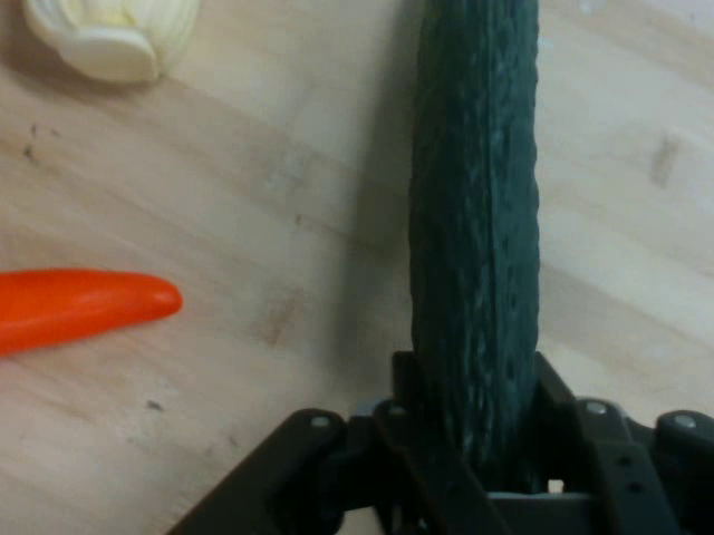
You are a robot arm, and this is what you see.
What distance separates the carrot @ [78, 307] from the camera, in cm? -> around 20.7 centimetres
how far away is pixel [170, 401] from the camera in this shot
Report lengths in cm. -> around 22.0 centimetres
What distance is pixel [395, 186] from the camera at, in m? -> around 0.243 metres
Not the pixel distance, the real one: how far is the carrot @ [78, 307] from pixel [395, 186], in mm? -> around 113 millimetres
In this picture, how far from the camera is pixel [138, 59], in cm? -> around 21.7 centimetres
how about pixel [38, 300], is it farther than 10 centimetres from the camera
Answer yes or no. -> yes
